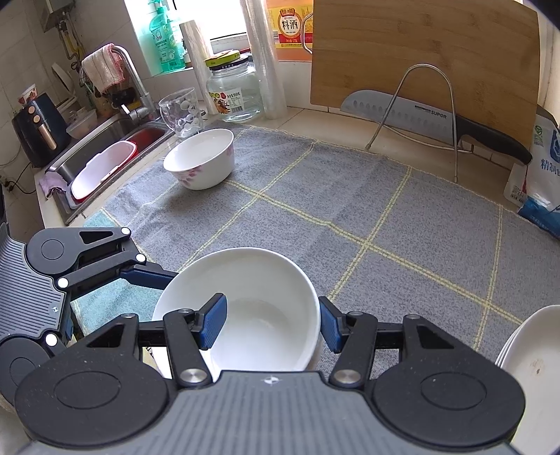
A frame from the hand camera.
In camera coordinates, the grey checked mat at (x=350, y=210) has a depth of 294 millimeters.
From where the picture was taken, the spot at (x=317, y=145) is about 384 millimeters away.
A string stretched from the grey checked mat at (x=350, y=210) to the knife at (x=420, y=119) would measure 176 millimeters.
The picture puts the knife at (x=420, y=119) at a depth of 291 millimeters.
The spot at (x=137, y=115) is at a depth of 627 millimeters.
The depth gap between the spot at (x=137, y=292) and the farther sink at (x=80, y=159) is 550 millimeters.
